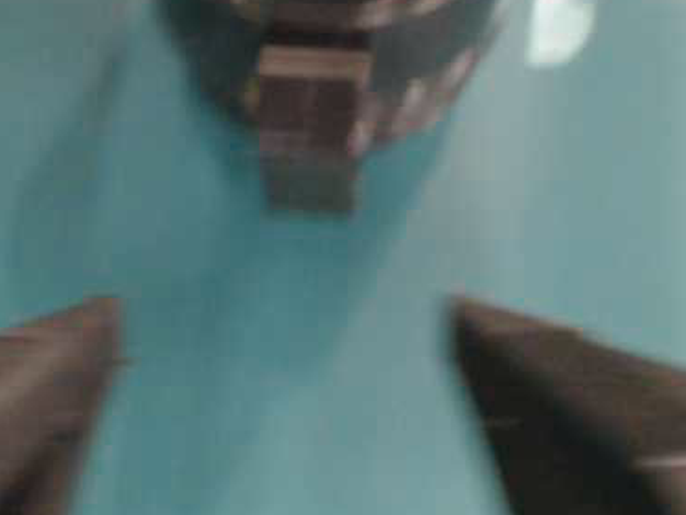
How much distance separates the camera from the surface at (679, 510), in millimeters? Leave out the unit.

100

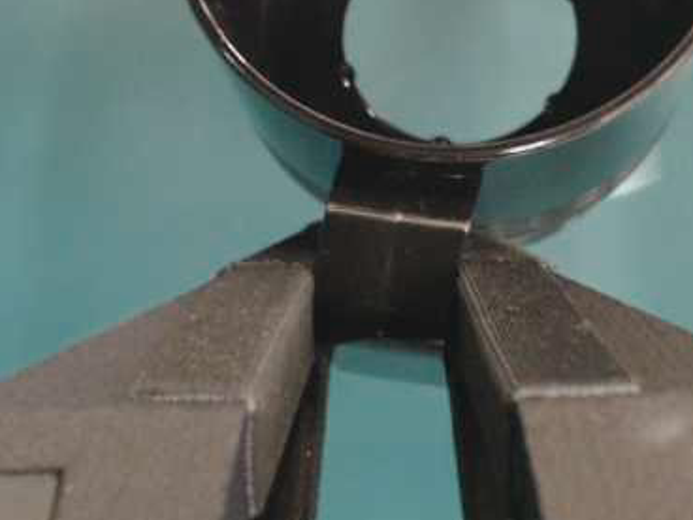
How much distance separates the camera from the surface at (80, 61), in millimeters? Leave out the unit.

284

